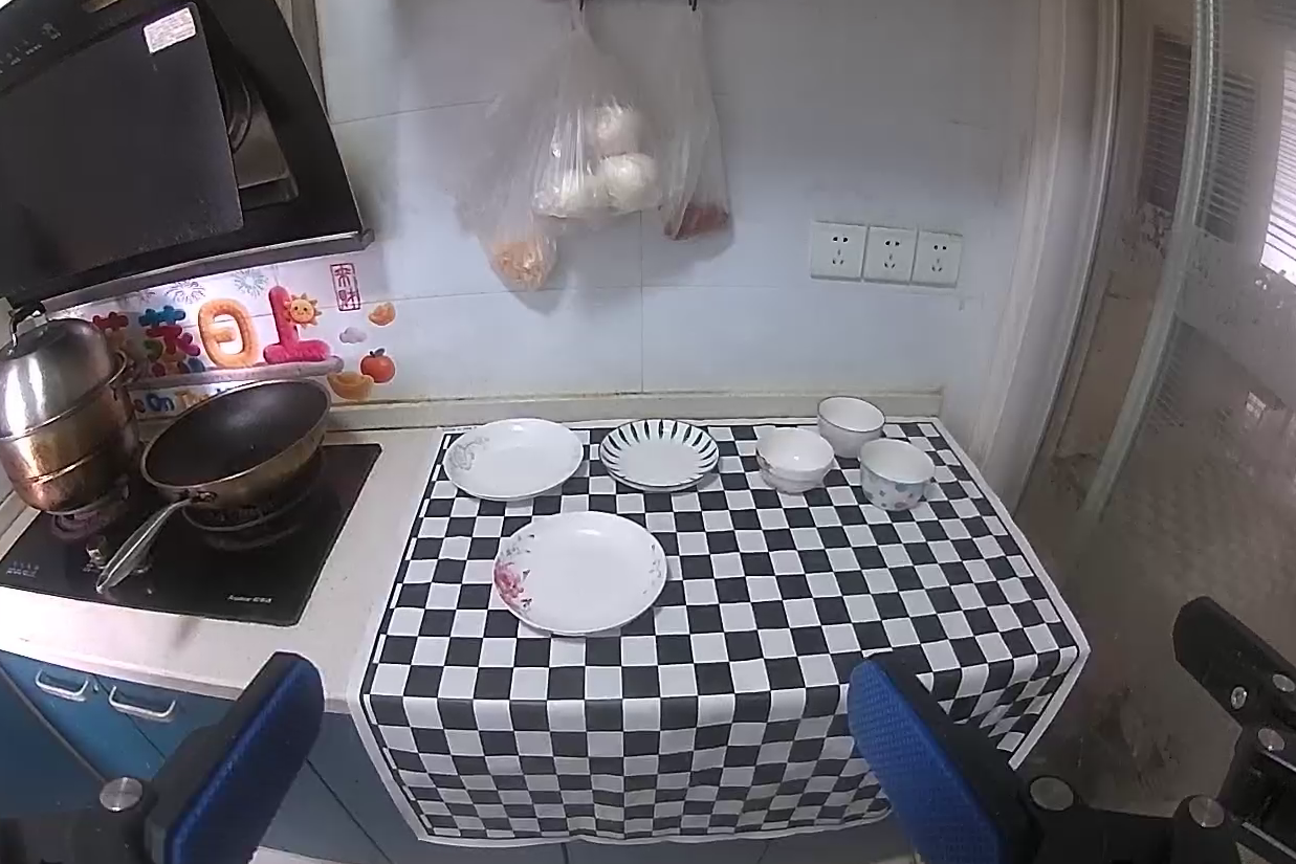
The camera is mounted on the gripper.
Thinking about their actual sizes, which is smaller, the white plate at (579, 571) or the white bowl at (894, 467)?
The white bowl.
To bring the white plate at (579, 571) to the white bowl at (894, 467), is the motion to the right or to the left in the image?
Right.
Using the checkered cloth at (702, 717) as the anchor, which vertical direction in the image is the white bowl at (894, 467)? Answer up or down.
Up.
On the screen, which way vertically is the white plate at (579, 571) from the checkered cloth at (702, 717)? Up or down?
Up.
